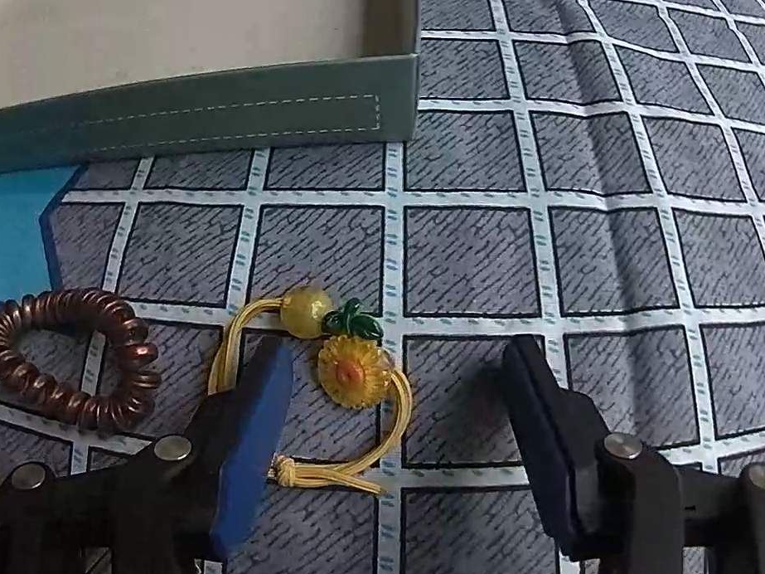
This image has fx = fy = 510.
Ignore everything else; how wide is the yellow charm at pixel (355,367)?
1.8 cm
What's the length of the vector from the yellow charm at pixel (355,367) to the brown coil at pixel (87,308)?
7.9 cm
